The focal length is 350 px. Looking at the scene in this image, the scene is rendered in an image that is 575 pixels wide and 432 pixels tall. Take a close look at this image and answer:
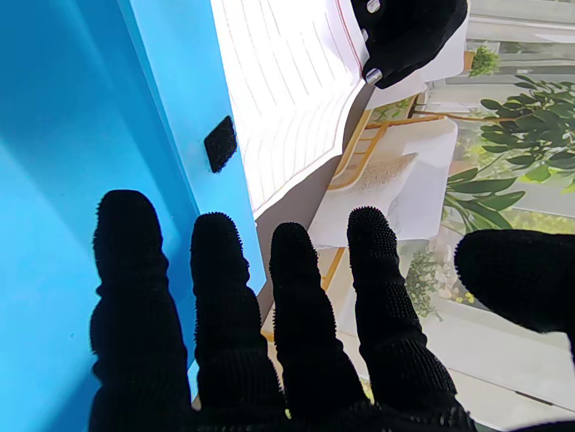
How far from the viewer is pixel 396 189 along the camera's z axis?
24.37 inches

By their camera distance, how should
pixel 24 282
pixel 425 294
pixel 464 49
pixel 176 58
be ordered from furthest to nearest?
1. pixel 464 49
2. pixel 425 294
3. pixel 24 282
4. pixel 176 58

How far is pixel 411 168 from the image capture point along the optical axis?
64.5 cm

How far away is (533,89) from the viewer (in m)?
0.732

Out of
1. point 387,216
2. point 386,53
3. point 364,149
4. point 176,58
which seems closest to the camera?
point 176,58

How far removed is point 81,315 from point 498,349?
46.5 cm

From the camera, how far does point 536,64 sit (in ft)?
2.639

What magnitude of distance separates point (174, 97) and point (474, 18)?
1.234 m

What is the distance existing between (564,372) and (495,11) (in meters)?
1.062

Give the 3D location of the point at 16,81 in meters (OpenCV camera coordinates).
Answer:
(-0.102, -0.051, 0.135)

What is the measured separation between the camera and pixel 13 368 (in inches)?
6.73

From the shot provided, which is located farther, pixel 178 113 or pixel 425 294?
pixel 425 294

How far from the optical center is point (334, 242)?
57.7 centimetres

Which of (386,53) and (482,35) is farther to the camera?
(482,35)

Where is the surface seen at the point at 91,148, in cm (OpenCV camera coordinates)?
(-9.5, -3.3, 17.3)

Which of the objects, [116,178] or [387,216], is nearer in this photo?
[116,178]

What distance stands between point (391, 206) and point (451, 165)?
0.477 feet

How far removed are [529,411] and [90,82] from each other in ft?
1.721

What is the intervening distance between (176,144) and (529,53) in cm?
104.3

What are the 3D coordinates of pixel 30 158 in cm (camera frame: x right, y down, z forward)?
(-10.6, -2.4, 14.8)

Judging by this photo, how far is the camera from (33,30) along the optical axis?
134mm

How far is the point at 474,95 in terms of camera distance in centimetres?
75.4

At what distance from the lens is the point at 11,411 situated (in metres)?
0.176
